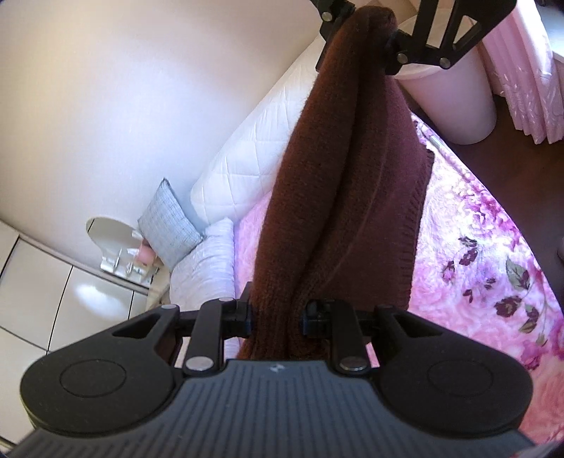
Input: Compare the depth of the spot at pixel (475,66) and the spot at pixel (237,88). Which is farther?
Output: The spot at pixel (237,88)
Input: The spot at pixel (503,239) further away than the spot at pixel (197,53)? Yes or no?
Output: No
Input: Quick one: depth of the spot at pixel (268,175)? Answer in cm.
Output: 124.8cm
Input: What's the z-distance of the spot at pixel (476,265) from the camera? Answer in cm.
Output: 43.0cm
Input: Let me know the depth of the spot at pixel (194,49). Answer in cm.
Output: 95.4cm
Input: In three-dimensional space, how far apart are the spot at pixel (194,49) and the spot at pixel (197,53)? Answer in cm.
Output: 2.7cm
